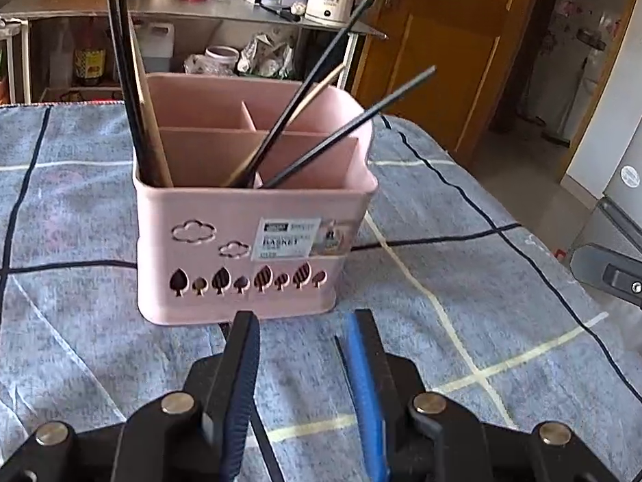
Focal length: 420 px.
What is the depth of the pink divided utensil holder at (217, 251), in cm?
24.5
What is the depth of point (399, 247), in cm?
39.2
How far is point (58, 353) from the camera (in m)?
0.222
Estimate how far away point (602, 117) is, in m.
2.213
